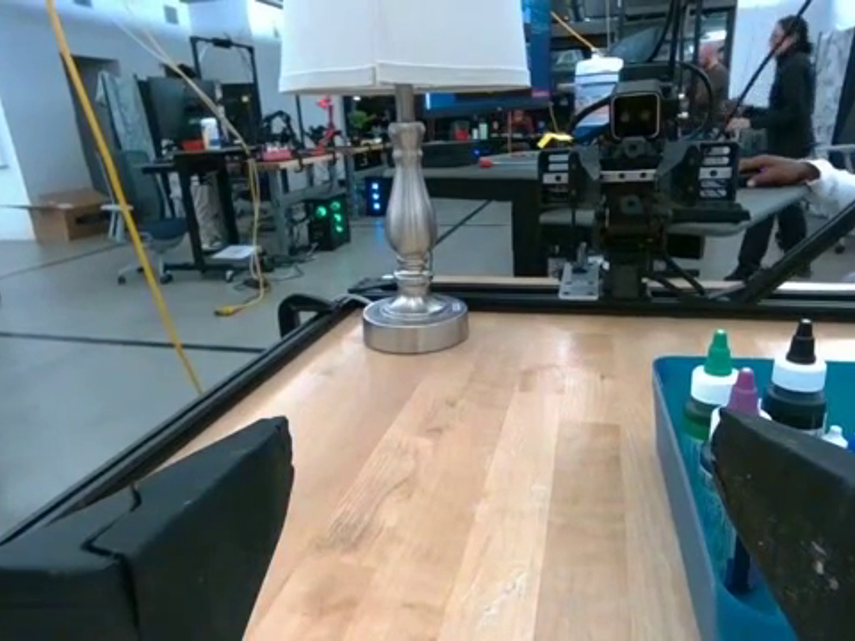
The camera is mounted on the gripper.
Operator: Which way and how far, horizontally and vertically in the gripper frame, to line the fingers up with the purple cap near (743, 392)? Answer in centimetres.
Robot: Right 13.7 cm, down 7.2 cm.
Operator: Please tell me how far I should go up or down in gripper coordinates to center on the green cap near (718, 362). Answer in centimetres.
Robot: Down 7.6 cm.
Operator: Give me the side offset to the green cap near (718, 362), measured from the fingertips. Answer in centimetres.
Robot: Right 14.6 cm.
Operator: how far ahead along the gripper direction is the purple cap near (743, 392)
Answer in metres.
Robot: Approximately 0.160 m.
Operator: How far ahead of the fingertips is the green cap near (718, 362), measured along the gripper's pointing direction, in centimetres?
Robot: Approximately 20.7 cm.
